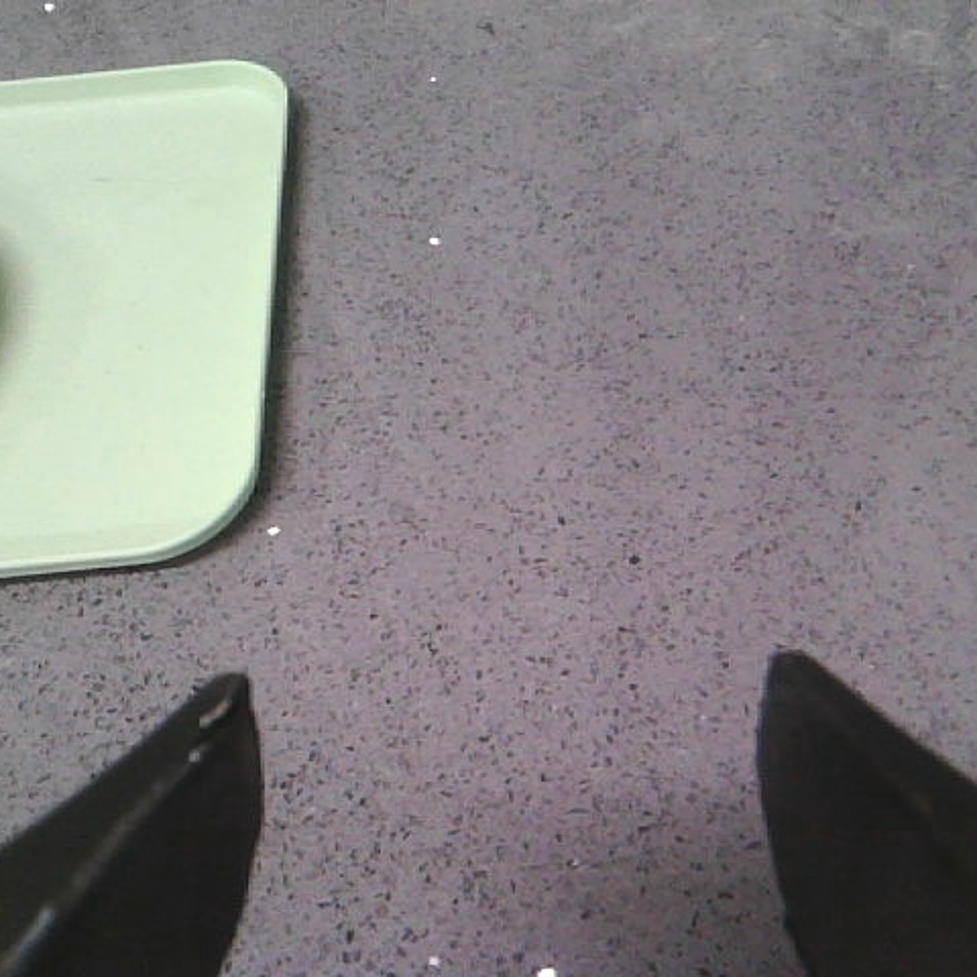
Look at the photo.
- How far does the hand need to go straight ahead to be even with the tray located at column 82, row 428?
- About 0.240 m.
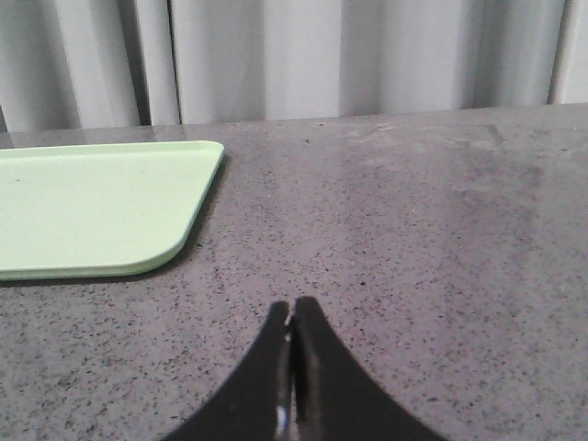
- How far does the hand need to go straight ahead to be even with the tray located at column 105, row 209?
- About 0.267 m.
